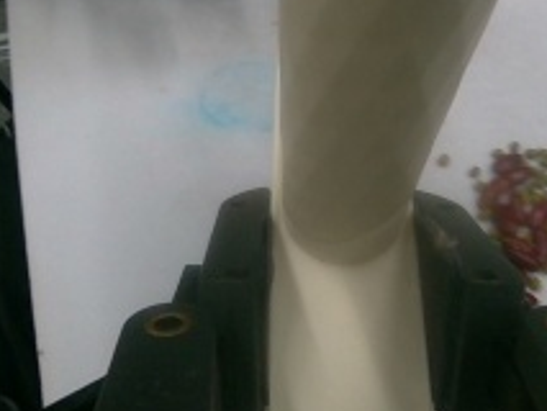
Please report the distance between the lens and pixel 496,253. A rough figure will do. Depth: 8 centimetres.
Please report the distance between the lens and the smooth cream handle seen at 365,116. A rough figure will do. Depth: 7 centimetres.
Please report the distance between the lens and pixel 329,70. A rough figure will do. Depth: 7 centimetres.
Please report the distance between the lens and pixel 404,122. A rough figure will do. Depth: 7 centimetres.
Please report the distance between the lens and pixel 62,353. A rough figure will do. Depth: 19 centimetres.
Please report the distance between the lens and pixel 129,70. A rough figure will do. Depth: 27 centimetres.
